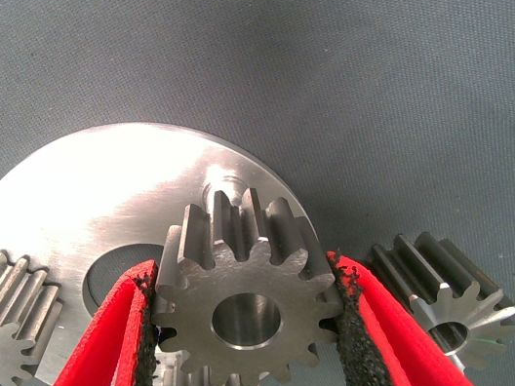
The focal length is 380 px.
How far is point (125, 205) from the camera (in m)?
0.130
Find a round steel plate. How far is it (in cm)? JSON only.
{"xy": [106, 187], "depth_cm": 12.7}
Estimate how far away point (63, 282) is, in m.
0.141
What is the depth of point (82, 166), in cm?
12.4
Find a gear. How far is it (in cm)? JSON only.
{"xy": [245, 301], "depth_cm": 8.9}
